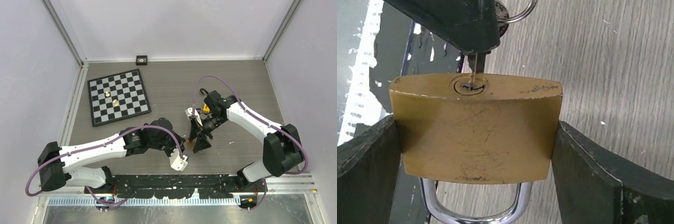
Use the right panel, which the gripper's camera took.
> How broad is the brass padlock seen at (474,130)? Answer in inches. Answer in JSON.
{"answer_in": 2.5}
